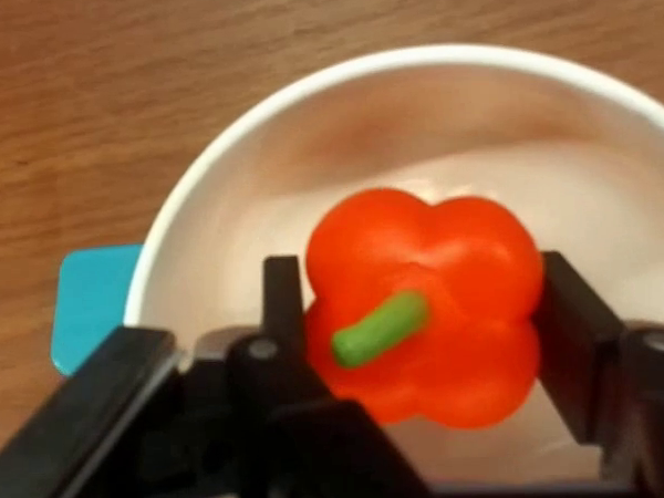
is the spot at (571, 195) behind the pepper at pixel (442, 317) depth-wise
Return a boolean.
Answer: true
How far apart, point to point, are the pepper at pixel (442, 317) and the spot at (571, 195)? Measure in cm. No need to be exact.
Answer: 6 cm
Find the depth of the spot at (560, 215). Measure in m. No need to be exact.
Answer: 0.20 m
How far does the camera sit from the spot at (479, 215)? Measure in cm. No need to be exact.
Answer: 16 cm
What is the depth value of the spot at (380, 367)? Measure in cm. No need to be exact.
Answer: 15 cm
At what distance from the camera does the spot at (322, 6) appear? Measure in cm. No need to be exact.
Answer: 22 cm
